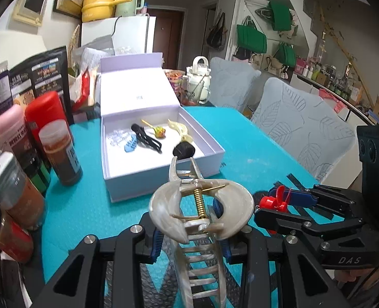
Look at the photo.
sensor-to-open lavender cardboard box at 162,174 distance:
253 mm
the spot at pixel 94,269 depth:
47 mm
nearer of the spot at pixel 196,230 and the spot at pixel 197,80:
the spot at pixel 196,230
the spot at pixel 292,205 z-depth:
143 mm
closer one (the spot at pixel 157,244, the spot at pixel 232,275):
the spot at pixel 157,244
